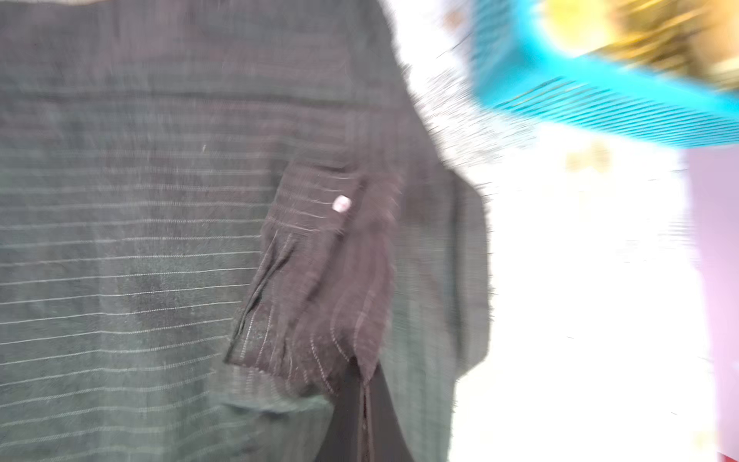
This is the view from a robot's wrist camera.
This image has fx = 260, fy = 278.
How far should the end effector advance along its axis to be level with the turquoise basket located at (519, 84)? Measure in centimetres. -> 16.4 cm.
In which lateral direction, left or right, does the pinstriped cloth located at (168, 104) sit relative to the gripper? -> Looks like left.
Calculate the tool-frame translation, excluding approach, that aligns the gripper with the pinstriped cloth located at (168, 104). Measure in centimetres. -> Move 14.5 cm to the left and 7.5 cm up.
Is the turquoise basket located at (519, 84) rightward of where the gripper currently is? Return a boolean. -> true
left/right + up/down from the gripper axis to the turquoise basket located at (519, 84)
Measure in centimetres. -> Aligning the claw with the turquoise basket located at (519, 84) in the end effector's frame takes 12.3 cm to the right and 8.8 cm up.
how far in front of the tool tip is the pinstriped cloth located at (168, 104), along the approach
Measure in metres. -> The pinstriped cloth located at (168, 104): 0.151 m.
